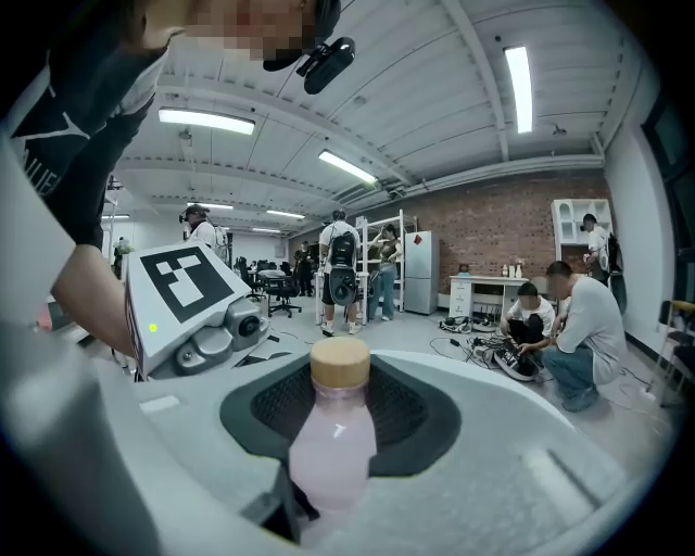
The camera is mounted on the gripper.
- Now determine: the surface at column 405, row 200 or the surface at column 430, row 252, which is farther from the camera?
- The surface at column 405, row 200
- At what distance from the camera does the surface at column 402, row 331 appear?
- 2.03 m
- I'd like the distance from the camera to the surface at column 351, row 331.
- 2.00 m
- Guess how far the surface at column 287, row 312 is from the lens.
- 2.94 m
- Tell me the distance from the camera to the surface at column 420, row 174.
- 2.95 m
- How far back from the lens is the surface at column 302, row 311?
- 3.07 m
